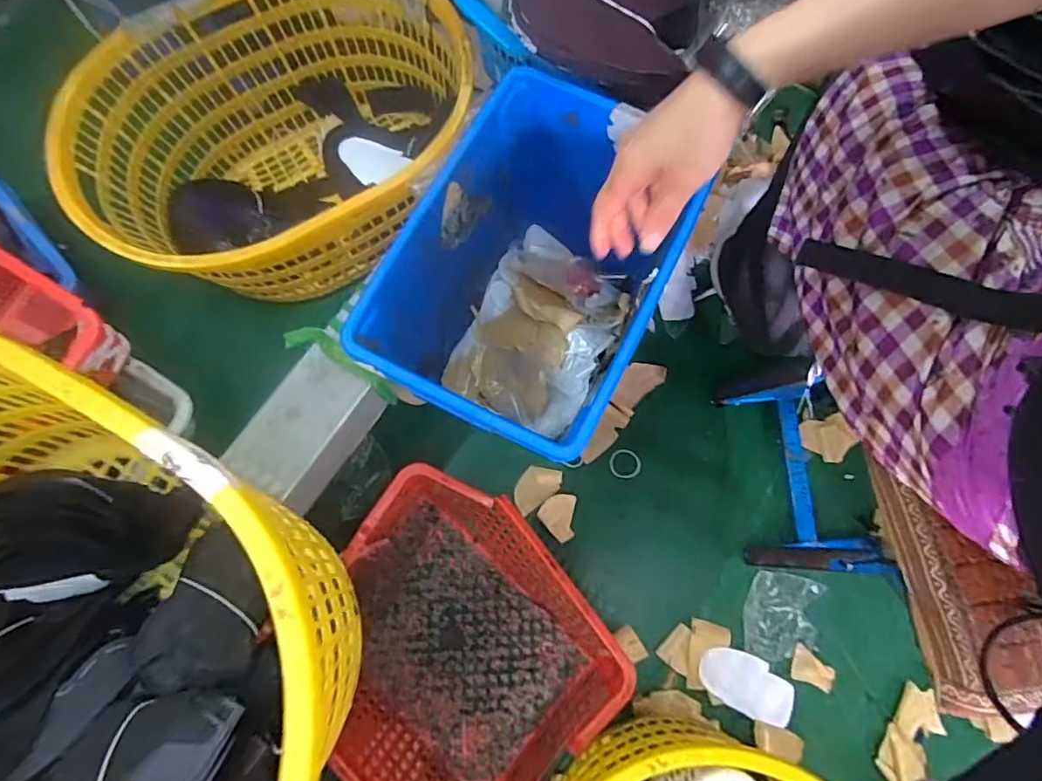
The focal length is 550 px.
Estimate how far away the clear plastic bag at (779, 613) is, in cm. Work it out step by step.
Endpoints: (775, 570), (775, 667)
Actual size ≈ 15.7 cm
Apparent size = 667 - 570 = 97 px
Depth = focal length × actual size / apparent size = 550 × 15.7 / 97 = 89.0 cm
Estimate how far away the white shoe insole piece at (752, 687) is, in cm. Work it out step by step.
Endpoints: (700, 658), (793, 710)
Actual size ≈ 16.4 cm
Apparent size = √((793 - 700)² + (710 - 658)²) = 107 px
Depth = focal length × actual size / apparent size = 550 × 16.4 / 107 = 84.3 cm
